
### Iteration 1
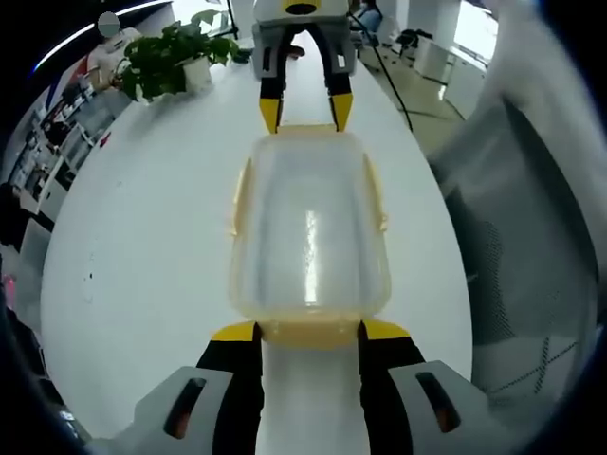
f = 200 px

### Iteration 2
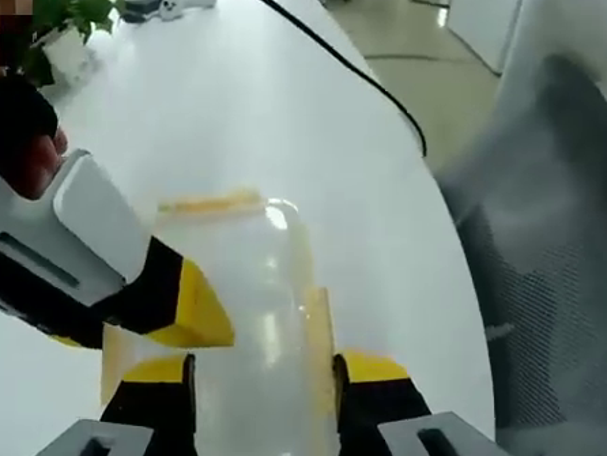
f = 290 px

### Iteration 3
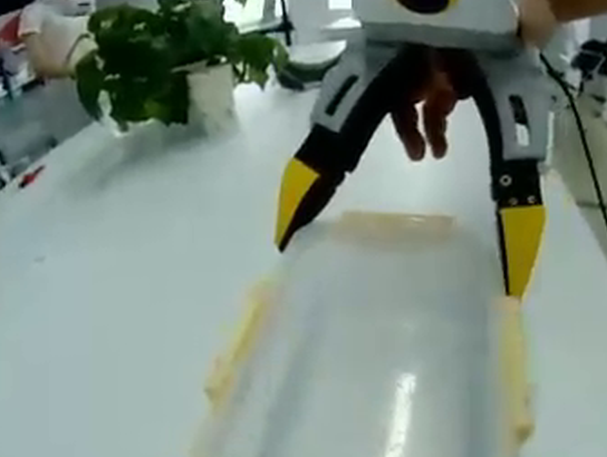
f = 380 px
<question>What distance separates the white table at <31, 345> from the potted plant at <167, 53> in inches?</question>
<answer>17.2</answer>
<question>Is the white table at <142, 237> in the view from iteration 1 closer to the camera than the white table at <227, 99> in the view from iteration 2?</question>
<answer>Yes.</answer>
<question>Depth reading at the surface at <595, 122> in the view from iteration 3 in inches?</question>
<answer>109.4</answer>
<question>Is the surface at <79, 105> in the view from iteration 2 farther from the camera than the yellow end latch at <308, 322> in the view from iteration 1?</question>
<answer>Yes.</answer>
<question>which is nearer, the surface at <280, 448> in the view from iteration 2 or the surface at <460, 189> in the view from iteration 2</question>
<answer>surface at <280, 448> in the view from iteration 2</answer>
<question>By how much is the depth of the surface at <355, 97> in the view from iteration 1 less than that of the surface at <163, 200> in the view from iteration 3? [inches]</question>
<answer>3.7</answer>
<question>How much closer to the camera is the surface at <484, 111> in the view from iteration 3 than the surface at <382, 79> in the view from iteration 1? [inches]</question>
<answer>73.8</answer>
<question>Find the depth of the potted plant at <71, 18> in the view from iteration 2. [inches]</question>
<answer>11.1</answer>
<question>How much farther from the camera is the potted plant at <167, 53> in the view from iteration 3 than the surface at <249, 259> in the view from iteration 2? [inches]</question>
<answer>11.7</answer>
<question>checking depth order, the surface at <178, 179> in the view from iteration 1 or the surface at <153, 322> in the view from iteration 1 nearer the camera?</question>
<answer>surface at <153, 322> in the view from iteration 1</answer>
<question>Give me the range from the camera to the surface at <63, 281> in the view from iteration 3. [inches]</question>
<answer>13.7</answer>
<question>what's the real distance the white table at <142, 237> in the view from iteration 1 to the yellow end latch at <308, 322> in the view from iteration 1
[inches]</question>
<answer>10.8</answer>
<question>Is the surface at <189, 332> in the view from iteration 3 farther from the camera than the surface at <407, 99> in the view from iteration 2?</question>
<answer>No.</answer>
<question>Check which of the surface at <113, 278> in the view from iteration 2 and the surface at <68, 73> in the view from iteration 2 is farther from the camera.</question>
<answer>surface at <68, 73> in the view from iteration 2</answer>
